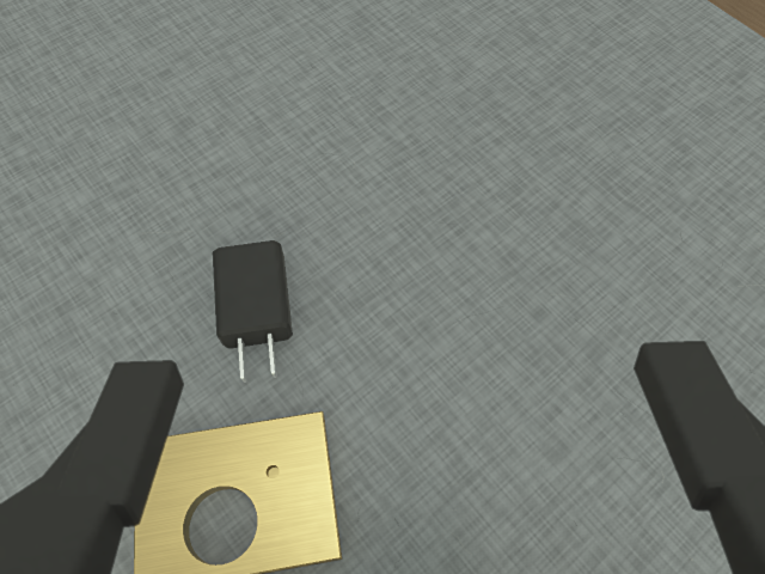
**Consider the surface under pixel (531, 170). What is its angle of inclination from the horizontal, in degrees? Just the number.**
0

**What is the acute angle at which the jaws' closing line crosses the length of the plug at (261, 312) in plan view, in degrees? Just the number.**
82

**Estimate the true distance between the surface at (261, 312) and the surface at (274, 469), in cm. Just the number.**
6

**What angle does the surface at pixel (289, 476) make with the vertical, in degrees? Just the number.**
90

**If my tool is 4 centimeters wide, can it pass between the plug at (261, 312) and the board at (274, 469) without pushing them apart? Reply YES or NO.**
NO

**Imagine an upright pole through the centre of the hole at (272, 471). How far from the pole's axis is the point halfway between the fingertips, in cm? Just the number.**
5

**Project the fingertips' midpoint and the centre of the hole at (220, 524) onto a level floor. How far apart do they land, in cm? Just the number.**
7

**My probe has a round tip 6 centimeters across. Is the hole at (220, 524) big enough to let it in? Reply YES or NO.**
NO

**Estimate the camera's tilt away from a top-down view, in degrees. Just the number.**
26

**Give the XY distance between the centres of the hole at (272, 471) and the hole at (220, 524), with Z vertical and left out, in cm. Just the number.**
3

